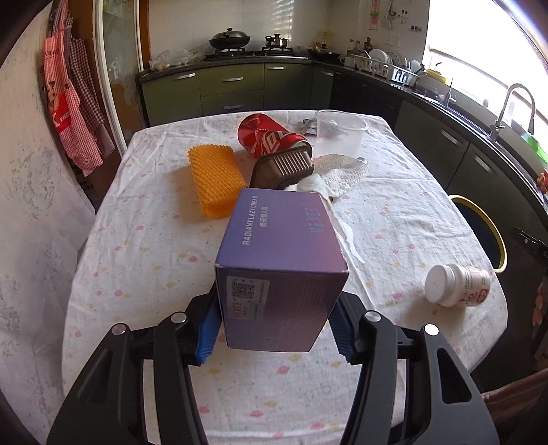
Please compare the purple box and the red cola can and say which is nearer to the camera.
the purple box
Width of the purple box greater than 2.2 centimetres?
yes
